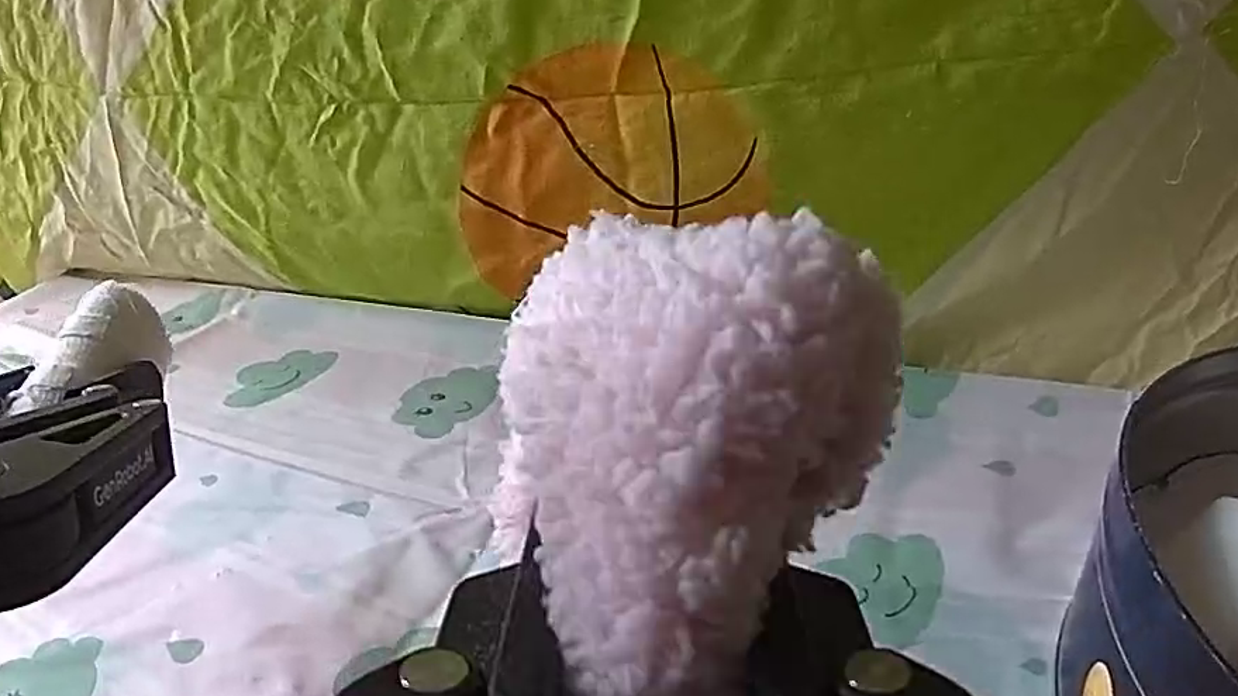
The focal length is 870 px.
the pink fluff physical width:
41 mm.
